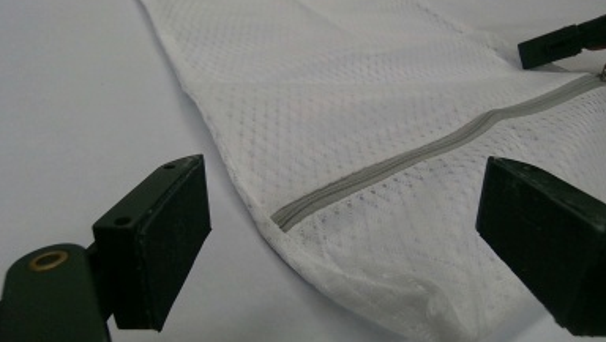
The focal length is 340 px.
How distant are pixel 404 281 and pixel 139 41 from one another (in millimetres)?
257

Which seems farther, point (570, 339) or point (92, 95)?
point (92, 95)

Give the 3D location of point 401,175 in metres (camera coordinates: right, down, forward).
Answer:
(0.055, 0.003, 0.191)

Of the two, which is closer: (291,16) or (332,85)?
(332,85)

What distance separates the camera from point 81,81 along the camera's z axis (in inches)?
9.02

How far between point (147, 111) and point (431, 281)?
0.618ft

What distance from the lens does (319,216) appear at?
17.1cm

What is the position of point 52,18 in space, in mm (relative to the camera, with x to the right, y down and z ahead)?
(-204, -125, 281)

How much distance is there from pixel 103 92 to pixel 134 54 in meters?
0.049

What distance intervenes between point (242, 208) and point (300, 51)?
16.0 centimetres

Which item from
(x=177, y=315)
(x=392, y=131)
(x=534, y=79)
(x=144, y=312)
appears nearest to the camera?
(x=144, y=312)

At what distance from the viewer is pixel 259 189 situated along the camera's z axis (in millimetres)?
180

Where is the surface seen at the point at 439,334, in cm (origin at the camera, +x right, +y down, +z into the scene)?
(5.5, 6.6, 13.7)

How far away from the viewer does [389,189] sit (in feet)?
0.603

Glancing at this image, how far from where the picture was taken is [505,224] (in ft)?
0.295

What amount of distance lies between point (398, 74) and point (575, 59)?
0.663 feet

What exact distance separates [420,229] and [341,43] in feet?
0.621

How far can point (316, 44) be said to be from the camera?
28.9 centimetres

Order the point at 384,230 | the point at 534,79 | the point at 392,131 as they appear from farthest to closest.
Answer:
1. the point at 534,79
2. the point at 392,131
3. the point at 384,230

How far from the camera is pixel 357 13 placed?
34.5cm

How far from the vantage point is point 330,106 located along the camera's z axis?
0.233 meters

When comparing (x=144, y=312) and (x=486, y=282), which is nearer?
(x=144, y=312)

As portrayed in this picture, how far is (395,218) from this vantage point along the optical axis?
0.173 m
